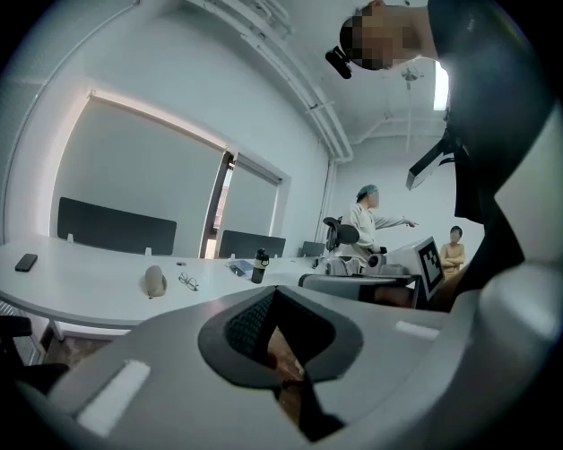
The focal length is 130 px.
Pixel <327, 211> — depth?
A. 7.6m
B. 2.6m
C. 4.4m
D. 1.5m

B

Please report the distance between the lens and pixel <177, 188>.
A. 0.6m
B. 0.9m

B

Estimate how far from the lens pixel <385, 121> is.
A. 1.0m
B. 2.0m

B

